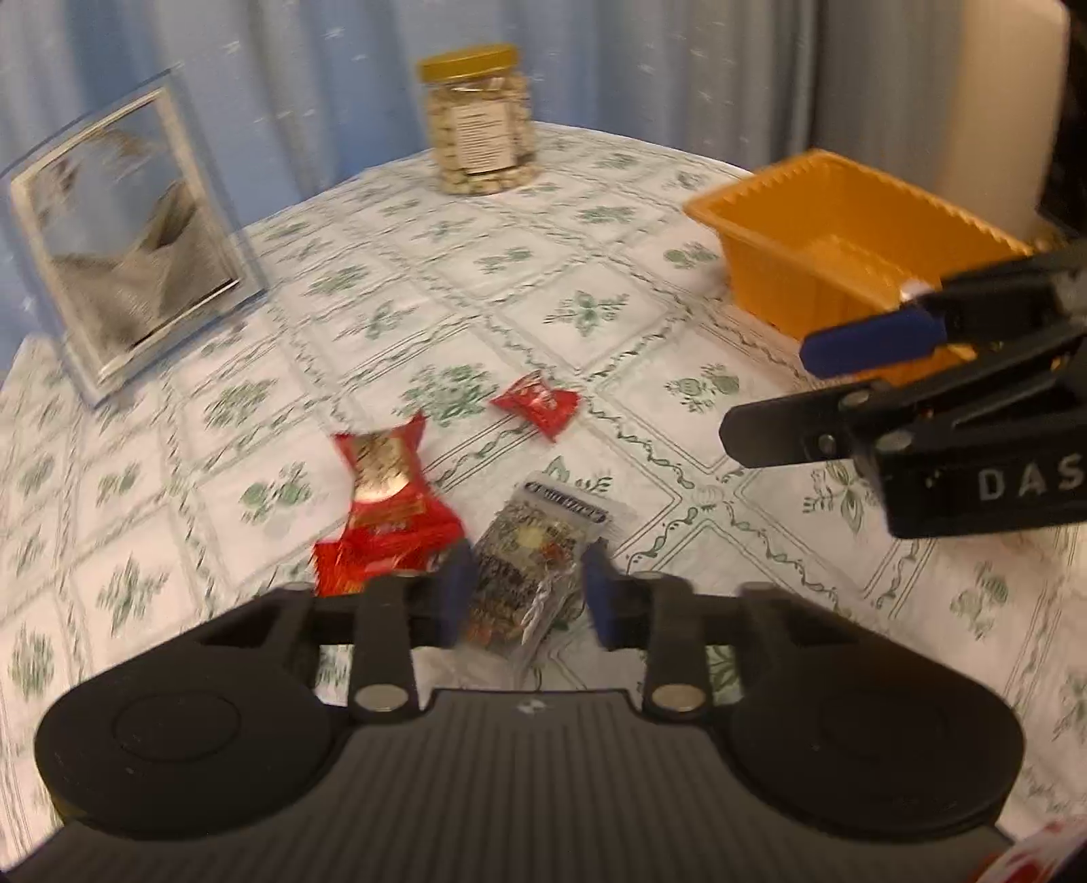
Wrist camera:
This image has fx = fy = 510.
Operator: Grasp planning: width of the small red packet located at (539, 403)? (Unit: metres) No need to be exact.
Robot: approximately 0.02 meters
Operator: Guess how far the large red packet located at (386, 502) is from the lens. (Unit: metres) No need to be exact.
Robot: approximately 0.19 meters
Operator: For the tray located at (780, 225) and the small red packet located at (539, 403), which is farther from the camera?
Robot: the tray
